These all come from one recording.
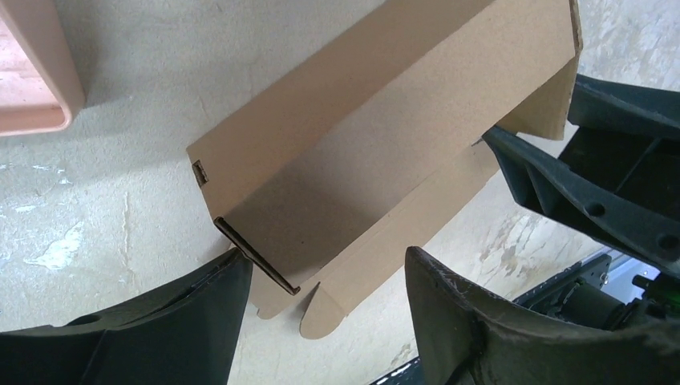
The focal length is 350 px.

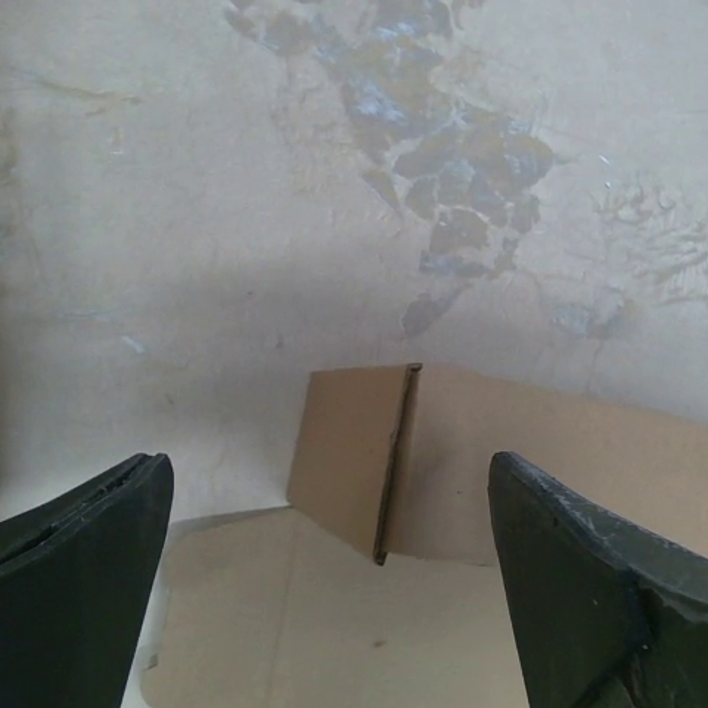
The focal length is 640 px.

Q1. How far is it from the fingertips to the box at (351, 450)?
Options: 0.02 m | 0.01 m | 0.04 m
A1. 0.04 m

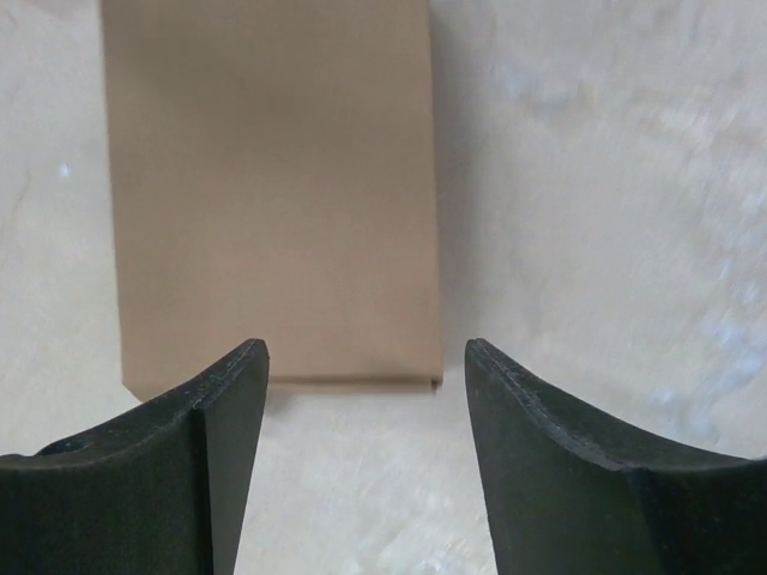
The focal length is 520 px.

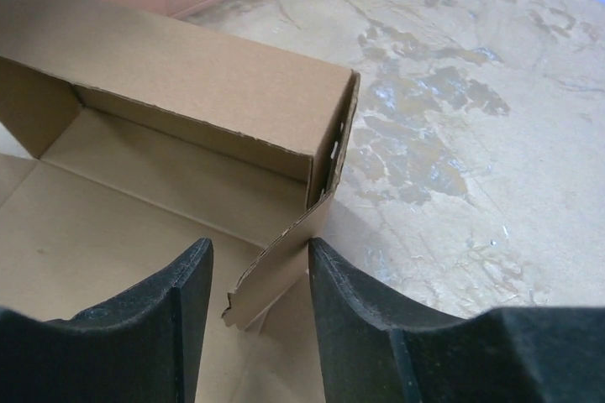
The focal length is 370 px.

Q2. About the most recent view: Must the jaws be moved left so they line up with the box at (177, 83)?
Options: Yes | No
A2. Yes

